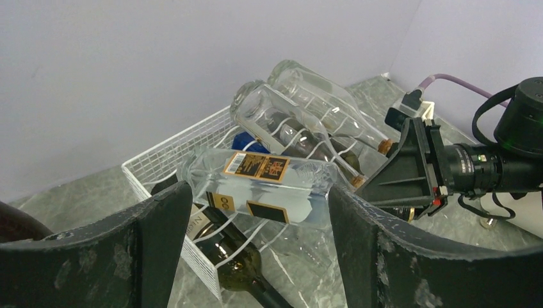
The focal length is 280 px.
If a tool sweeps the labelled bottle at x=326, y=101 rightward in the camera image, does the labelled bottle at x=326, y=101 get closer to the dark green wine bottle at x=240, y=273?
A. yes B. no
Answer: B. no
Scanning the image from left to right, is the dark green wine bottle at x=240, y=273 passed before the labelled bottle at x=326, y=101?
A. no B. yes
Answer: B. yes
